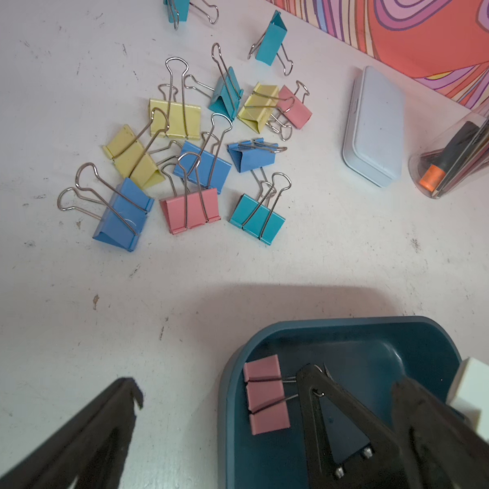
Prompt: What distance is the blue clip at (x=267, y=48) from the camera at? Round it.
Response: 0.38 meters.

Prompt: What distance is the yellow clip at (x=254, y=116) from the camera at? Round it.
Response: 0.33 meters.

Prompt: What distance is the pink binder clip at (x=188, y=211) from the camera at? Round it.
Response: 0.26 meters.

Prompt: Should the hand be moved left or right to match up with the pink binder clip at (x=188, y=211)?
Response: Left.

